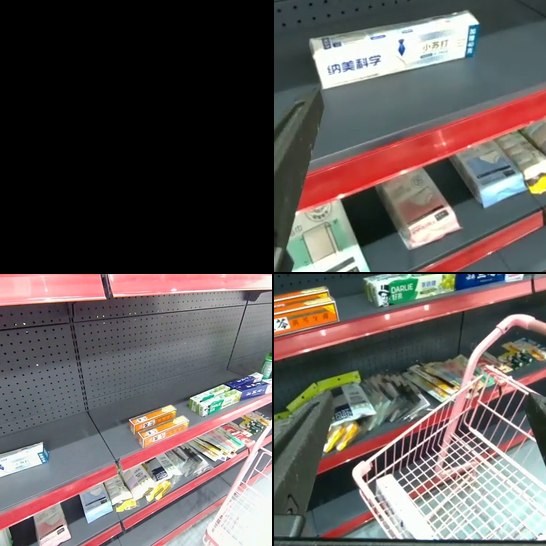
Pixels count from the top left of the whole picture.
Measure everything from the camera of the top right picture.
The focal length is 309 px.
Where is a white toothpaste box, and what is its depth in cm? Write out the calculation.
Position in the image: (395, 45)
Opposite edges: (316, 64), (476, 35)
Size in the image = √((476 - 316)² + (64 - 35)²) = 163 px
Real size ≈ 22.2 cm
Depth = focal length · real size / size in the image = 309 · 22.2 / 163 = 42.1 cm
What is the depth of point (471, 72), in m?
0.43
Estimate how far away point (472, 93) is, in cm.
39.7
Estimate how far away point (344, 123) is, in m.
0.37
